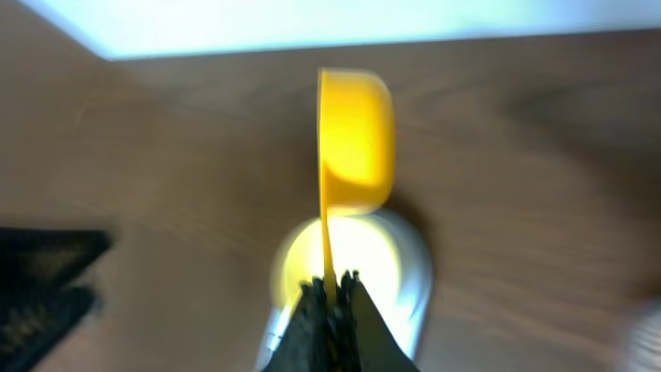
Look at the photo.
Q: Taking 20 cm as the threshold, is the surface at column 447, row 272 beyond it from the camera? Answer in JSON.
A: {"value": true}
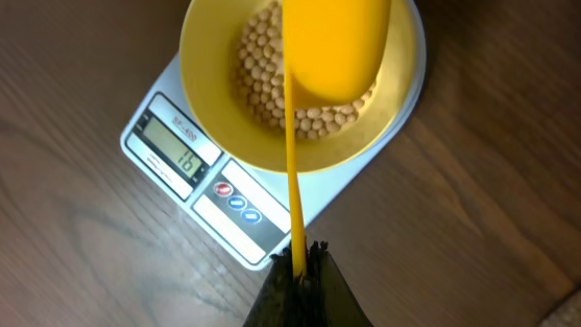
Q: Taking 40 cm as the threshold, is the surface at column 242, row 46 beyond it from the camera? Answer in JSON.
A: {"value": false}
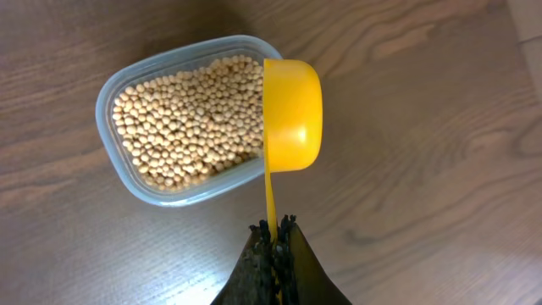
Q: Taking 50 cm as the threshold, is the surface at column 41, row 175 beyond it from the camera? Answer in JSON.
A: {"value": false}
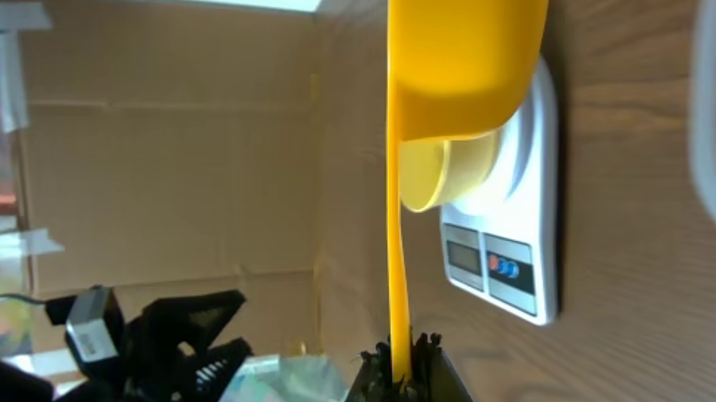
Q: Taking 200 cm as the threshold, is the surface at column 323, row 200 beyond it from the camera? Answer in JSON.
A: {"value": false}
